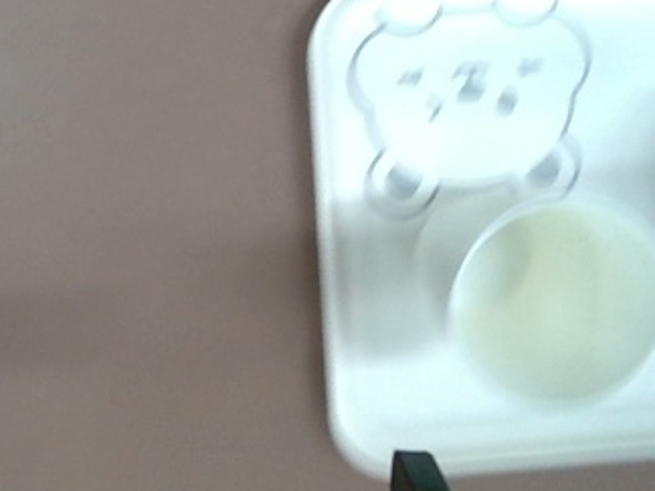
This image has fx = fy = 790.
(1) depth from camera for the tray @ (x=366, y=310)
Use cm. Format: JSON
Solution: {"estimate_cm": 35.9}
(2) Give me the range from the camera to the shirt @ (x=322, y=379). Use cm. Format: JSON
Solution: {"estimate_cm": null}
